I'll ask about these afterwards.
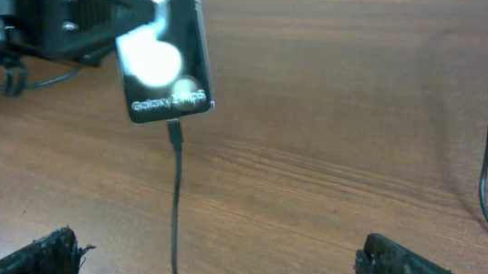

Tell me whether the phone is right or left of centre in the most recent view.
left
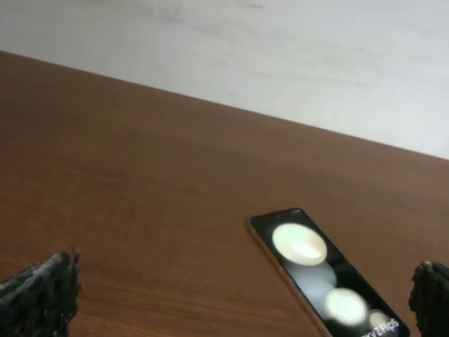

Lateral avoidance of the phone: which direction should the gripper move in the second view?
left
